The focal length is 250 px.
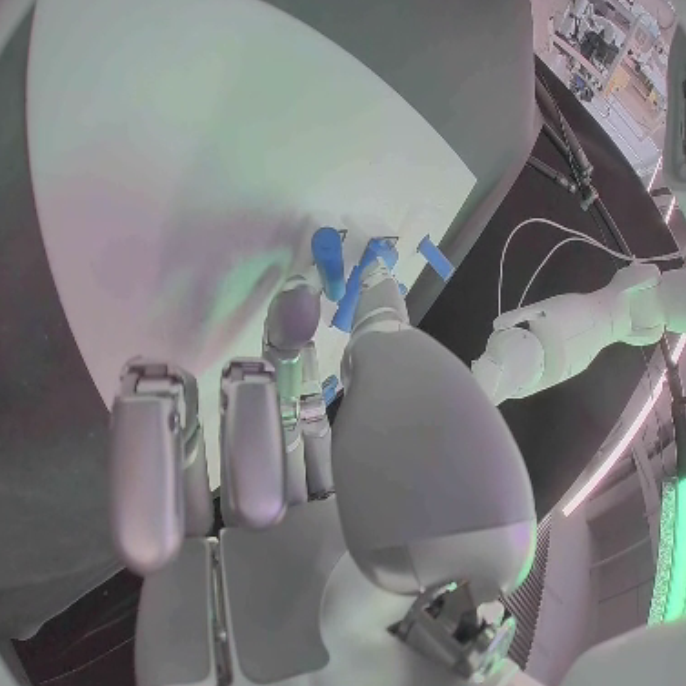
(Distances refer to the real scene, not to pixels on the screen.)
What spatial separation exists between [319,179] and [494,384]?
335mm

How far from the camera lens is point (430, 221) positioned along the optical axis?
0.247 meters

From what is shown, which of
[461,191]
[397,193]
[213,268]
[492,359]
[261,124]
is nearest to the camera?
[261,124]

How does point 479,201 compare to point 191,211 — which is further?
point 479,201

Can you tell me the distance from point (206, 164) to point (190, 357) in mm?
83

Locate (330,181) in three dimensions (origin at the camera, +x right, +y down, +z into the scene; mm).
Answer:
(-7, -66, 116)

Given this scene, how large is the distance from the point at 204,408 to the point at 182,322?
76mm

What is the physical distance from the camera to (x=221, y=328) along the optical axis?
0.125m

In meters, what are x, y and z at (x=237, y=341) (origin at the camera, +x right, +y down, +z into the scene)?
(-0.065, -0.001, 0.142)

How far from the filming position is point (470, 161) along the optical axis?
0.227 m

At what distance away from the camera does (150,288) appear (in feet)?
0.256

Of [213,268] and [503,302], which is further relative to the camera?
[503,302]

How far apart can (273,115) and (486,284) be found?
2.327 ft

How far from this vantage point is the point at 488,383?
32.4cm

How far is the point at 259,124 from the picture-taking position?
72 millimetres

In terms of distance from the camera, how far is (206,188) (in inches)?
2.90

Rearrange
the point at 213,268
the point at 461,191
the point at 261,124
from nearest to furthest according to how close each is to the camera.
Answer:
the point at 261,124 → the point at 213,268 → the point at 461,191

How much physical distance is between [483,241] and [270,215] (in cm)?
68.8

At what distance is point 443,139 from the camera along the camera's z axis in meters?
0.162

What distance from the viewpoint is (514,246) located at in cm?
56.6

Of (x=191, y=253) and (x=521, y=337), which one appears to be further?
(x=521, y=337)

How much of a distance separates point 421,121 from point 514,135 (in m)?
0.305

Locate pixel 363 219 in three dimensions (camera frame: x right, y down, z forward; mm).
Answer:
(13, -67, 158)
